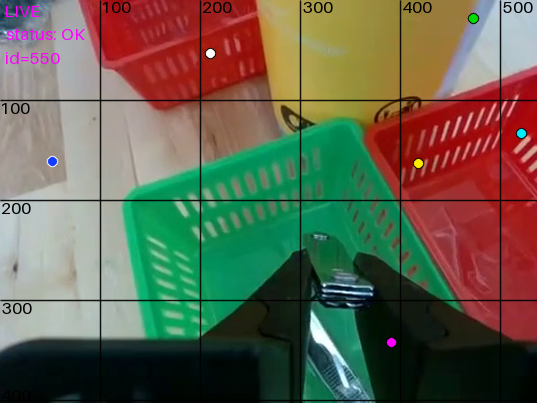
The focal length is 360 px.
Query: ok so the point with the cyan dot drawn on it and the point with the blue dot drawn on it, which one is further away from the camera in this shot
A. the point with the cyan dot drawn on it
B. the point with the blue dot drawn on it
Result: B. the point with the blue dot drawn on it
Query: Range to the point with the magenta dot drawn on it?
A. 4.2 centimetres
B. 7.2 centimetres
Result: B. 7.2 centimetres
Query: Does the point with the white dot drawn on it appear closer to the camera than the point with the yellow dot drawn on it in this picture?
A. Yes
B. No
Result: B. No
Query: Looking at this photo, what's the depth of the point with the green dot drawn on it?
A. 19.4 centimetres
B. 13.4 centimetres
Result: B. 13.4 centimetres
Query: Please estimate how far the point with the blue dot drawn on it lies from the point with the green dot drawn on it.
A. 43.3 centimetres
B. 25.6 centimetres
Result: B. 25.6 centimetres
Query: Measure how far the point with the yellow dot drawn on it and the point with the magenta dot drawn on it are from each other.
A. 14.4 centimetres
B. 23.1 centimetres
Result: A. 14.4 centimetres
